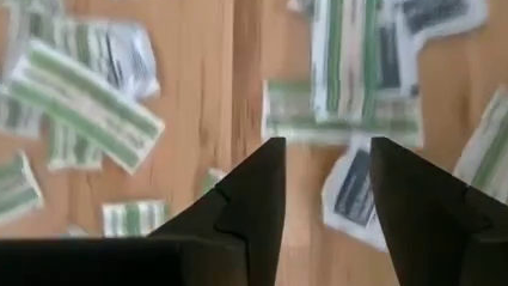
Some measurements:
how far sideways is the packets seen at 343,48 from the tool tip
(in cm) The lateral move that lines the hand up with the packets seen at 343,48 is 1.6 centimetres right.
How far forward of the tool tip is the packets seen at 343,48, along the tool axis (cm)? To be level with the packets seen at 343,48, the gripper must still advance 11.0 centimetres.
